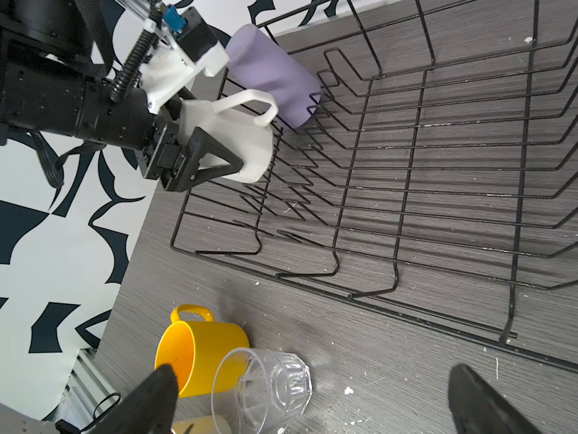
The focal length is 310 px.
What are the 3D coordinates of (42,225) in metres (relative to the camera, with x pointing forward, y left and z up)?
(0.651, 0.473, -0.014)

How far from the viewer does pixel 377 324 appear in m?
0.34

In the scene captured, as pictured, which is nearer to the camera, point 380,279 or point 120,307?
point 380,279

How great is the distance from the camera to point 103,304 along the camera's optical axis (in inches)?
29.57

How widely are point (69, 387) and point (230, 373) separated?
528 millimetres

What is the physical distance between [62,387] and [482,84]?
0.93 meters

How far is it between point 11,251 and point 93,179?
0.18 meters

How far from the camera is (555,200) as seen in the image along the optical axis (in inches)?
10.45

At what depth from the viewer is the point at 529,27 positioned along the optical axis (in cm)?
31.6

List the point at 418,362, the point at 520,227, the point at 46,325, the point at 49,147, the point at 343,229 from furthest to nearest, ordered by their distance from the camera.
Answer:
the point at 46,325, the point at 49,147, the point at 343,229, the point at 418,362, the point at 520,227

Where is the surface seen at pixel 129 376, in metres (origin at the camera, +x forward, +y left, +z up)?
(0.605, 0.283, -0.267)

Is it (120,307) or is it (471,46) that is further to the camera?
(120,307)

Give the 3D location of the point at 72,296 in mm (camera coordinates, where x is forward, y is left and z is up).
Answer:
(707, 449, -153)

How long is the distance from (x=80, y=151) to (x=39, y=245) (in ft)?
0.61

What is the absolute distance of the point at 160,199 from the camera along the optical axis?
2.345ft

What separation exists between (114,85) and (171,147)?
0.207 feet

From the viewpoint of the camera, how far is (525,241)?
0.27 metres

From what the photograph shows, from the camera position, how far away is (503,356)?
0.27 metres

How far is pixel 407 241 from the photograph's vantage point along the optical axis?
0.34 m

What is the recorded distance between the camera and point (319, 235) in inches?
16.37

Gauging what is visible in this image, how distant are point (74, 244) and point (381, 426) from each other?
0.67 metres

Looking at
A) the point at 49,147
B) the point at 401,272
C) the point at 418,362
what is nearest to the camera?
the point at 418,362

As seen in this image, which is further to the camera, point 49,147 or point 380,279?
point 49,147
